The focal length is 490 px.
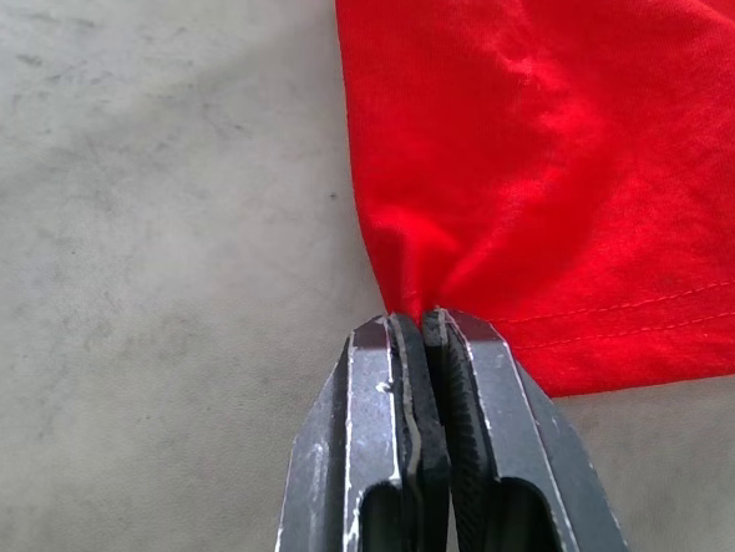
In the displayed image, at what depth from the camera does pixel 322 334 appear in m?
0.106

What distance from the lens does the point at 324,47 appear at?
143 mm

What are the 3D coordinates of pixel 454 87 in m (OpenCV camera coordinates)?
(0.023, -0.050, 0.128)

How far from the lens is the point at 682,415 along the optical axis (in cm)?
10.5

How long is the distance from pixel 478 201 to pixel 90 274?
9.0 centimetres

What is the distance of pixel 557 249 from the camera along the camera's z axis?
11.2 cm

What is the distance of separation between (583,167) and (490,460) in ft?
0.293

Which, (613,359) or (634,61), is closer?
(613,359)

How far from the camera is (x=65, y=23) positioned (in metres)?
0.140

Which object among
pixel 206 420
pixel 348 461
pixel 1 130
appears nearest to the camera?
pixel 348 461

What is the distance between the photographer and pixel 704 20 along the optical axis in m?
0.137

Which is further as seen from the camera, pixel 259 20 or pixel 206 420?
pixel 259 20

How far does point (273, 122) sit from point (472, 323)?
7.9 centimetres

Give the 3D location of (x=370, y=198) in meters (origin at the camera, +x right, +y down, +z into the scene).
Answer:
(0.001, -0.018, 0.116)

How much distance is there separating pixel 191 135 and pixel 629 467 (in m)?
0.129

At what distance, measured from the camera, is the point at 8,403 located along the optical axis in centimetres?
9.4

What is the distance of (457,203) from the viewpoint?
11.6 cm

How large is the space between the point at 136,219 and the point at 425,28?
0.091 meters

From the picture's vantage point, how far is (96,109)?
0.419 ft

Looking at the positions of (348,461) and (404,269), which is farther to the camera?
(404,269)

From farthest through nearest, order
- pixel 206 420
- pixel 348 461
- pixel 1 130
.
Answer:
pixel 1 130 > pixel 206 420 > pixel 348 461

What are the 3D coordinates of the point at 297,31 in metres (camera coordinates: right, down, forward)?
(-0.021, -0.073, 0.145)

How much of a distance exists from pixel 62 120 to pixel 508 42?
0.398 ft
